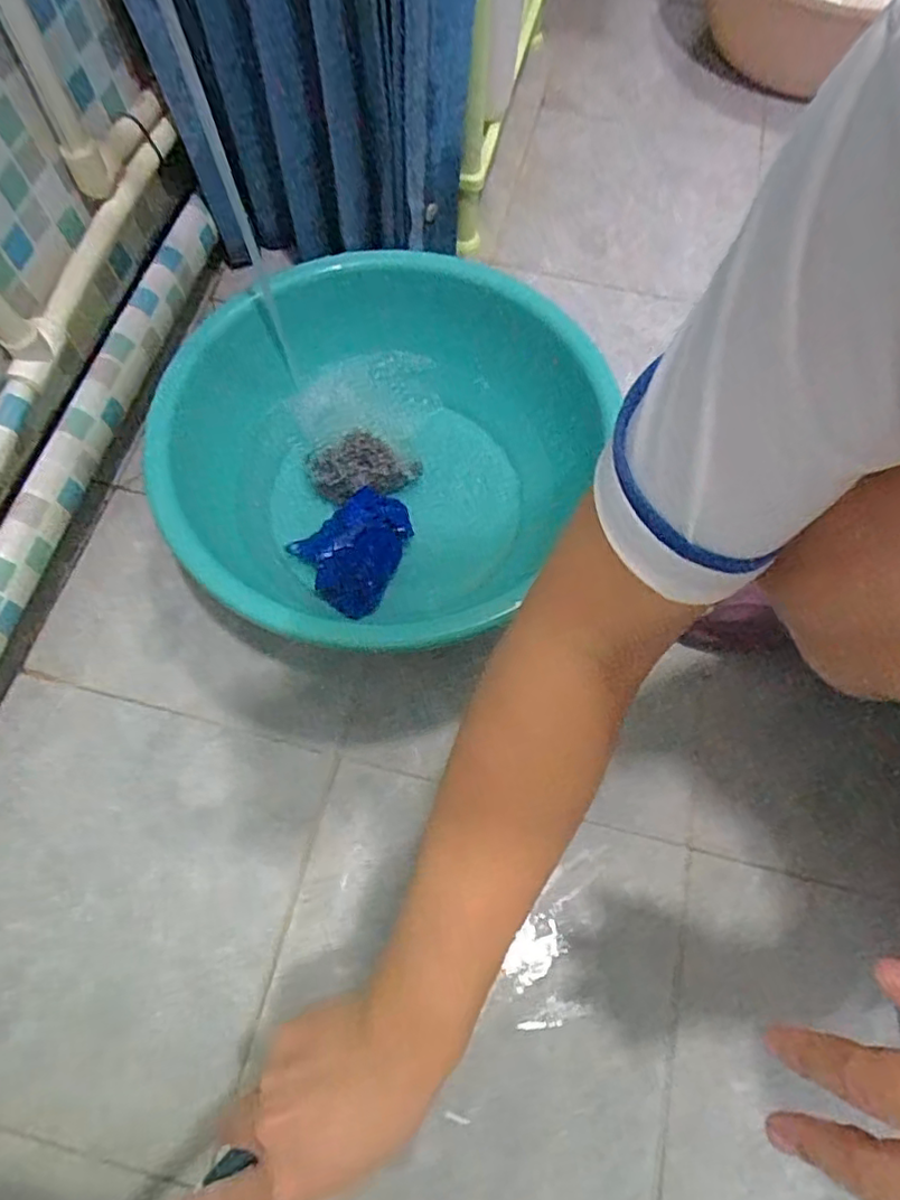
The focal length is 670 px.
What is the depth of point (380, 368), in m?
0.548
